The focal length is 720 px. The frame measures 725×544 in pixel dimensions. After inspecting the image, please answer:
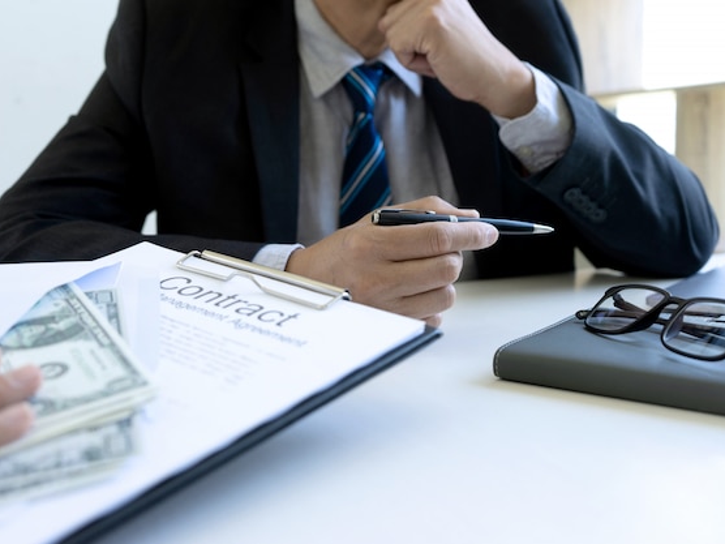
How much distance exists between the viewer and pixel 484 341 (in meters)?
0.67

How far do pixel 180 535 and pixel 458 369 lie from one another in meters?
0.30

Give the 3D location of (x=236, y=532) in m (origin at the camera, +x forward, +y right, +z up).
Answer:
(0.34, -0.06, -0.12)

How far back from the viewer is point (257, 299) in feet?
1.62

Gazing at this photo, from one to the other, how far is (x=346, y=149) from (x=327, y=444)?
2.51 ft

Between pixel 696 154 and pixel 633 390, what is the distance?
5.82ft

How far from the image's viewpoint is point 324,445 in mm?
431

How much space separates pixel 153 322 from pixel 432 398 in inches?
7.8

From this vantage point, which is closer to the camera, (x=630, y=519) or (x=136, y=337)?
(x=630, y=519)

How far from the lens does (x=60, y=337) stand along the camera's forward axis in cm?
40

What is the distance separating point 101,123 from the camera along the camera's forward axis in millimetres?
1097

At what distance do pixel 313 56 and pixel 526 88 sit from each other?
0.36 metres

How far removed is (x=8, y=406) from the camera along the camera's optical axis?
0.33 metres

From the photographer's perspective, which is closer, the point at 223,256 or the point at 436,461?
the point at 436,461

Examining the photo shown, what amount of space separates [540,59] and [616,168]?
0.27 metres

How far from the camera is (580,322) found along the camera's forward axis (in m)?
0.62

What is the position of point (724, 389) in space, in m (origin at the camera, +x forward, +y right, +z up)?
(0.45, 0.23, -0.07)

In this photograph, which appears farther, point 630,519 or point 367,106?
point 367,106

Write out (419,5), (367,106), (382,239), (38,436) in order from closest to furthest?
1. (38,436)
2. (382,239)
3. (419,5)
4. (367,106)

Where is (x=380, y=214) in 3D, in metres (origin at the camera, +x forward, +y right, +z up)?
(0.63, 0.02, 0.05)

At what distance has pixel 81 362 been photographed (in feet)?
1.22

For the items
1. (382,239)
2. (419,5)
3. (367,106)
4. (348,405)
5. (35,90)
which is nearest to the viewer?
(348,405)

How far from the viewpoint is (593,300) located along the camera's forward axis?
2.72 feet
